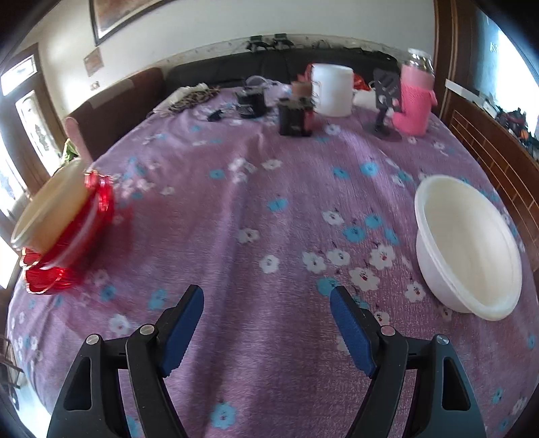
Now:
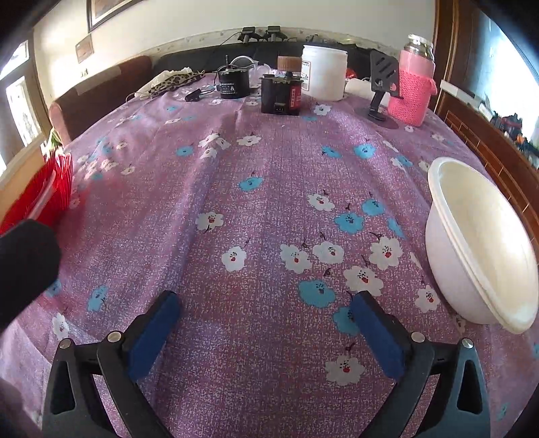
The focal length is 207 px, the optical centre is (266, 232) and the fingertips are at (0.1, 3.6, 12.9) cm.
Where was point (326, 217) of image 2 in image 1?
[337, 230]
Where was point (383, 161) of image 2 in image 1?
[384, 178]
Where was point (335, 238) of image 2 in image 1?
[343, 246]
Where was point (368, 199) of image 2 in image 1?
[370, 214]
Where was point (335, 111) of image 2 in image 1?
[343, 130]
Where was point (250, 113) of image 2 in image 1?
[270, 136]
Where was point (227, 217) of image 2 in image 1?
[261, 232]
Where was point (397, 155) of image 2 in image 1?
[397, 171]
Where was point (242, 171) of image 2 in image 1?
[269, 194]
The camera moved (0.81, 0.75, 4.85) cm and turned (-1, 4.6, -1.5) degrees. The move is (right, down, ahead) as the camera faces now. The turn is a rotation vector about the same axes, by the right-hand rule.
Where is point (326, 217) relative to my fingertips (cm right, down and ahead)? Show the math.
Same point in image 1: (337, 230)
Lens distortion: small
With the camera's turn undone = (337, 230) rotated by (1, -4.6, 1.5) degrees = (319, 228)
Disparity in y = 228 - 217 = 11 px
Pixels from centre = 228 - 232 = -4 px
Depth = (focal length × move down - pixels from centre × move ahead) / disparity = (207 × 0.75 - (-4) × 4.85) / 11 = (155.25 - (-19.4)) / 11 = 174.65 / 11 = 15.9 cm
Right of the camera ≈ 4.8 cm
Down from the camera ≈ -1.2 cm
From the fingertips = (right, down, depth) - fingertips = (4.8, -1.2, 15.9) - (0.1, 3.6, 12.9) = (4.7, -4.8, 3.0) cm
Would closing now pinch that exact spot? no
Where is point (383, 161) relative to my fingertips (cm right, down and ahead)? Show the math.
Same point in image 1: (384, 178)
Lens distortion: significant, but it mostly cancels in the depth
With the camera's turn undone = (384, 178) rotated by (1, -4.6, 1.5) degrees = (365, 179)
Disparity in x = 365 - 383 = -18 px
Pixels from centre = 365 - 266 = 99 px
Depth = (focal length × move right - pixels from centre × move ahead) / disparity = (207 × 0.81 - 99 × 4.85) / (-18) = (167.67 - 480.15) / (-18) = -312.48 / (-18) = 17.4 cm
Right of the camera ≈ 11.8 cm
Down from the camera ≈ -7.1 cm
From the fingertips = (right, down, depth) - fingertips = (11.8, -7.1, 17.4) - (0.1, 3.6, 12.9) = (11.7, -10.7, 4.5) cm
Would closing now pinch that exact spot? no
